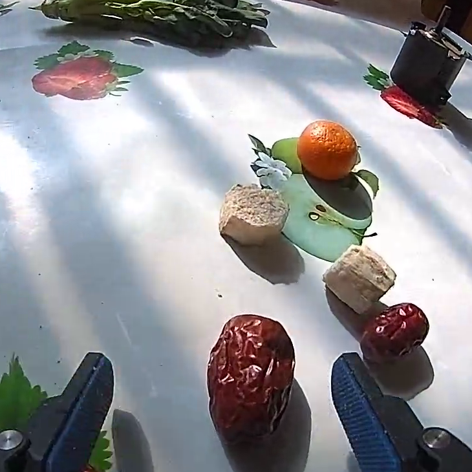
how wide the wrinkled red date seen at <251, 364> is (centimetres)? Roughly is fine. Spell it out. Three centimetres
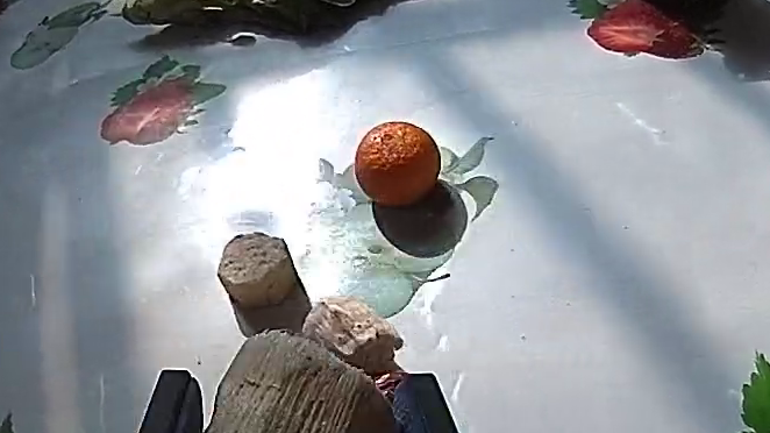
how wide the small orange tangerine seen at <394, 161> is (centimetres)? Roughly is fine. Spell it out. Three centimetres
